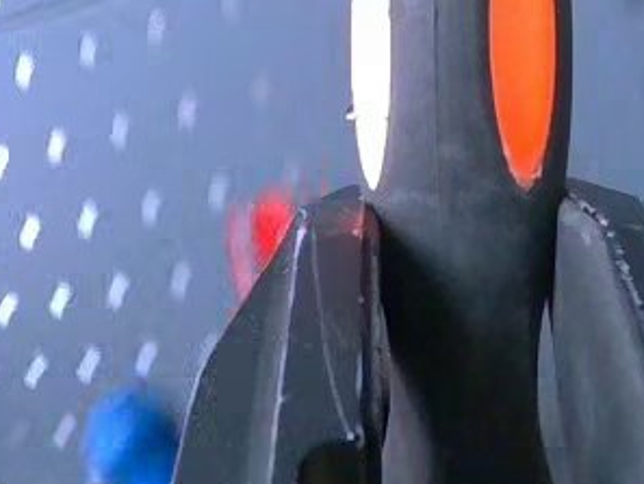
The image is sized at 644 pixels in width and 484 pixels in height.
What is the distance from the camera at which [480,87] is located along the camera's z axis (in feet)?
0.284

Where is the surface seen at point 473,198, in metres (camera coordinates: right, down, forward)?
(0.016, -0.005, 0.088)

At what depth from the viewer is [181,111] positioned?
9.66 inches

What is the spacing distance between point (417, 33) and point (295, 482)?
0.047 metres

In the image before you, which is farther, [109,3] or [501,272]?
[109,3]

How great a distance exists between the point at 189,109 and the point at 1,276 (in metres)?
0.100

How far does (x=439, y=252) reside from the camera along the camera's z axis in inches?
3.55

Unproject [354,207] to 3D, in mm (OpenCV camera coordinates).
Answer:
(4, -4, 91)

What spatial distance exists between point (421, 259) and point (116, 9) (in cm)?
17.8

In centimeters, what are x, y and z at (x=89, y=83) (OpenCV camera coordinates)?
(-6.8, -4.7, 25.3)

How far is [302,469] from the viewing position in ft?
0.211

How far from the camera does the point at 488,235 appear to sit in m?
0.089

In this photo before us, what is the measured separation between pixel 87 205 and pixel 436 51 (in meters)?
0.201

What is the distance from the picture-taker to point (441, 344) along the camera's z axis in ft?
0.304

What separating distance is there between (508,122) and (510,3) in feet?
0.041

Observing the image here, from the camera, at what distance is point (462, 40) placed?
8.6 centimetres

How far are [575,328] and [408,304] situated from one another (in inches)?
0.69

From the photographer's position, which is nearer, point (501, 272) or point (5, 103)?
point (501, 272)

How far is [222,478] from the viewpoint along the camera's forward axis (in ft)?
0.215

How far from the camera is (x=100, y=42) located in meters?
0.247
